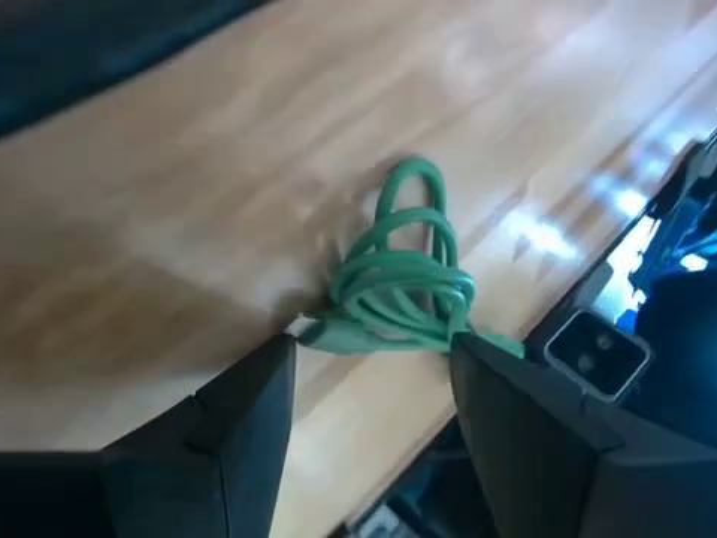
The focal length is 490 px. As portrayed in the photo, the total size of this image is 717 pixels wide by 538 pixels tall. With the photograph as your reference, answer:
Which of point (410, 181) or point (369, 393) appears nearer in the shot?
point (410, 181)

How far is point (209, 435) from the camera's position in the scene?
0.199ft

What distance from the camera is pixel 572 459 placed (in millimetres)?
63

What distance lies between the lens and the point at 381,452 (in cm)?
18.8

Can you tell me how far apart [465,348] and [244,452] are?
1.95 inches

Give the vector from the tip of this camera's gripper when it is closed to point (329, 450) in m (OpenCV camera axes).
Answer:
(-0.013, 0.038, 0.045)

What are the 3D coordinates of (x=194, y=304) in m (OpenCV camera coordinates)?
(-0.028, 0.006, 0.082)

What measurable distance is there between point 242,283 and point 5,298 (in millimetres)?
37

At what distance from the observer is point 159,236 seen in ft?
0.23

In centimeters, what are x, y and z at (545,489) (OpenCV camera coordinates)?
(2.7, 3.1, 7.0)

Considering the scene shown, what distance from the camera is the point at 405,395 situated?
17.4 centimetres

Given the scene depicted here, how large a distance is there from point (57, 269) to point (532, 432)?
71 millimetres

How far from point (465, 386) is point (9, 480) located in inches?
3.13

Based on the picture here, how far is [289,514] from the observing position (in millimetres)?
158

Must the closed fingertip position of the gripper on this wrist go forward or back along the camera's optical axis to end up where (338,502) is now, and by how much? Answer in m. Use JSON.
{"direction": "forward", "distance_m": 0.075}

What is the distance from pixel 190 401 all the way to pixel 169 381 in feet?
0.06

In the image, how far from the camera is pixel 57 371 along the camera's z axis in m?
0.07

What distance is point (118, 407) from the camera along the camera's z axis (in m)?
0.08

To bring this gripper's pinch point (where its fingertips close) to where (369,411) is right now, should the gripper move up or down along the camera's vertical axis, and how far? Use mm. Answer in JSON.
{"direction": "down", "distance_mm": 27}

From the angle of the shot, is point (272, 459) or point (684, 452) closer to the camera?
point (684, 452)

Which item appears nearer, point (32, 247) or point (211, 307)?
point (32, 247)

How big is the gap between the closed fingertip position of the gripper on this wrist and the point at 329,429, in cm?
4.9

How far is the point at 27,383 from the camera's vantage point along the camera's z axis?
0.07 m

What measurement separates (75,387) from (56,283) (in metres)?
0.02

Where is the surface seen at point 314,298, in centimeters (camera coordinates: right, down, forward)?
(-1.0, 0.6, 10.6)

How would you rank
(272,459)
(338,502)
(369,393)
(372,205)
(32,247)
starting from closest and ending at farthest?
1. (32,247)
2. (272,459)
3. (372,205)
4. (369,393)
5. (338,502)

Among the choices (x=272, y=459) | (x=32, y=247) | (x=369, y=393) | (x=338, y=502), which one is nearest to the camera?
(x=32, y=247)
